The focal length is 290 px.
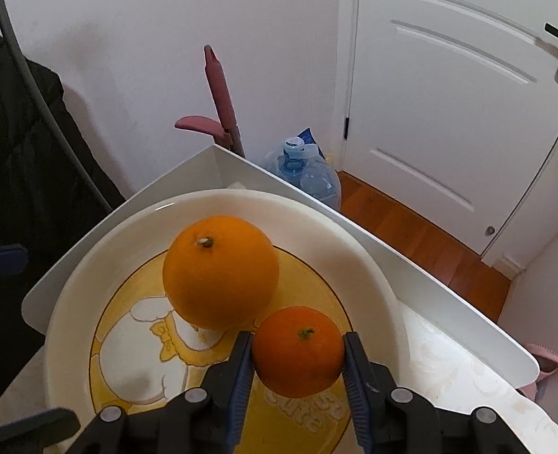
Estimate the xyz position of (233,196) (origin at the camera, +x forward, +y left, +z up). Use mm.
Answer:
(176, 28, 19)

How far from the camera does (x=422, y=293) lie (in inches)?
5.40

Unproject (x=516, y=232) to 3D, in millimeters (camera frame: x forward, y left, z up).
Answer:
(810, -878, 14)

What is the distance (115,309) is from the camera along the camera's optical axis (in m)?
0.161

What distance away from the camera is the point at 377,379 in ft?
0.262

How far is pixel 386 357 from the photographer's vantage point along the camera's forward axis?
0.377 ft

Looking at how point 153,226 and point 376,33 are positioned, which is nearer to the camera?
point 153,226

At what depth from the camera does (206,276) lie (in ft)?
0.404

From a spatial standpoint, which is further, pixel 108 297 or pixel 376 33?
pixel 376 33

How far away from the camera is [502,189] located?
77.8 centimetres

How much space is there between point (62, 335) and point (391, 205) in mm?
1263

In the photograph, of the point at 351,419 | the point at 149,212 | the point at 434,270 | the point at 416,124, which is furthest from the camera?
the point at 434,270

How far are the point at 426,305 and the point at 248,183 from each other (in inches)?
5.60

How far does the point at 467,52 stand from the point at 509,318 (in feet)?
2.930

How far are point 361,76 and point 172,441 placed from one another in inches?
44.62

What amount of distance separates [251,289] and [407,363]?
0.079 m

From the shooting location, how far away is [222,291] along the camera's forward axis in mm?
123

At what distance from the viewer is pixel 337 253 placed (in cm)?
15.3

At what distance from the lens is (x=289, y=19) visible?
0.697 meters

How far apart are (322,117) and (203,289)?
111.5cm

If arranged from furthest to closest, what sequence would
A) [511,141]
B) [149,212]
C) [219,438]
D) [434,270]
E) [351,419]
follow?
[434,270] → [511,141] → [149,212] → [351,419] → [219,438]

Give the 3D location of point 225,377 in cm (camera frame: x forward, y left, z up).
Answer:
(8.2, 1.8, -4.7)

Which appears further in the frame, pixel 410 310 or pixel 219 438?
pixel 410 310
